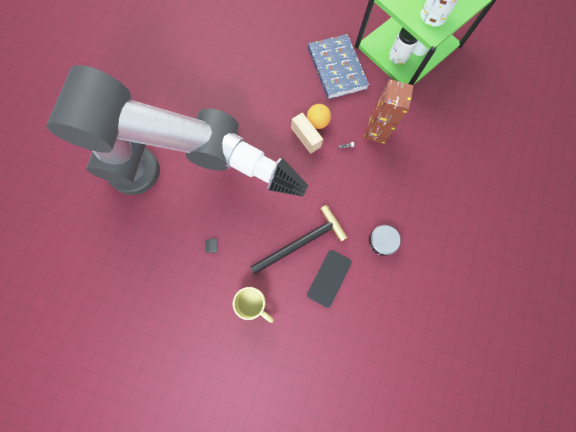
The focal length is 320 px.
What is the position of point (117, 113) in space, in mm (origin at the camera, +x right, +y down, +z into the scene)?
(-323, -194, 612)

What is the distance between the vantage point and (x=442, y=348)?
2.840 ft

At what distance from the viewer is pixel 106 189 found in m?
0.937

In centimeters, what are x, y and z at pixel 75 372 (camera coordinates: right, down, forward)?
(-53.6, 39.6, 81.8)

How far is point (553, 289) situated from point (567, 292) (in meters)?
0.039

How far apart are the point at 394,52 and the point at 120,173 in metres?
0.885

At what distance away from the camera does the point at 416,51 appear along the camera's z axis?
1.060m

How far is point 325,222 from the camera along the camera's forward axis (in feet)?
3.077

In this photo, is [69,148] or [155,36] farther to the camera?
[155,36]

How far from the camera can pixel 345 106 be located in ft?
3.387

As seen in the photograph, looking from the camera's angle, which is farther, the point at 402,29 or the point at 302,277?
the point at 402,29

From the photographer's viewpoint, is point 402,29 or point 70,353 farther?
point 402,29

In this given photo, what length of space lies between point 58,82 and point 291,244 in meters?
0.891

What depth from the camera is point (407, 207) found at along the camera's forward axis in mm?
959

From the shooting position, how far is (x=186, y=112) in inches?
39.62

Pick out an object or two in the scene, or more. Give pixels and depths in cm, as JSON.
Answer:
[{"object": "can", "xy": [384, 240], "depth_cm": 89.6}, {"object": "box", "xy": [389, 111], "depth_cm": 84.8}, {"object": "hammer", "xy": [304, 240], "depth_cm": 89.6}, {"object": "jar", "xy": [402, 47], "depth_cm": 98.8}]

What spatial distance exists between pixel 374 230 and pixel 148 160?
0.670 m

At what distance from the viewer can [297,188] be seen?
0.825 m
